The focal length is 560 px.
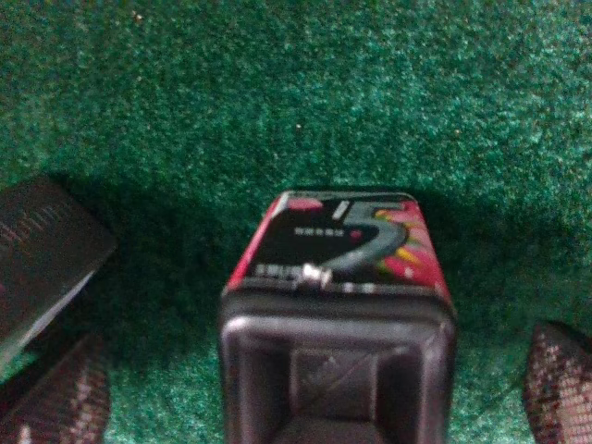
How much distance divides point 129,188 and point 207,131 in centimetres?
3.1

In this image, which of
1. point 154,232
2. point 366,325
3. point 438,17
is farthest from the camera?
point 154,232

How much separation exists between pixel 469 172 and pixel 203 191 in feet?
0.25

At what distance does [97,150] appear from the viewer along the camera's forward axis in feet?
0.55

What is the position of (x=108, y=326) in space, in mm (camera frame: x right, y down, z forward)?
(-62, 34, 187)

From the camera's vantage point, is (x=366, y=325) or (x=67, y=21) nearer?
(x=366, y=325)

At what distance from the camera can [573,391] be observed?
3.84 inches

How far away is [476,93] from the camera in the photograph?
150 millimetres

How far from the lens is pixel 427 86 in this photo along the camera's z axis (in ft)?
0.49

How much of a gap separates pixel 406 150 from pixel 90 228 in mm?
95

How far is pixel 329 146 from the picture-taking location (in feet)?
0.52

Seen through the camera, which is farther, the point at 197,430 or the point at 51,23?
the point at 197,430

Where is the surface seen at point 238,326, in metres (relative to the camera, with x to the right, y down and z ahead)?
(-0.009, 0.017, 0.092)

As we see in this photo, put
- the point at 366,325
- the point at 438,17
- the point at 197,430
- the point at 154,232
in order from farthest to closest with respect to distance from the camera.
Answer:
1. the point at 197,430
2. the point at 154,232
3. the point at 438,17
4. the point at 366,325

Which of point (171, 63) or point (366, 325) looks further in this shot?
point (171, 63)

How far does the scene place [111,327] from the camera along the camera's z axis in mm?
187

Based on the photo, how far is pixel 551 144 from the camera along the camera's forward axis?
0.500 feet

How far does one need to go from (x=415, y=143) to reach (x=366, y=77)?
23 millimetres

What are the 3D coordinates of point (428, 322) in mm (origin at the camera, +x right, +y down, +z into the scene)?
(22, 16, 90)

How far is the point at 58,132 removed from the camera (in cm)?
16.6

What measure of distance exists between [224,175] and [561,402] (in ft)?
0.34

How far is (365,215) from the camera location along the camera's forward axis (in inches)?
5.15

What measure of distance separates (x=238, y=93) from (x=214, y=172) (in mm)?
24
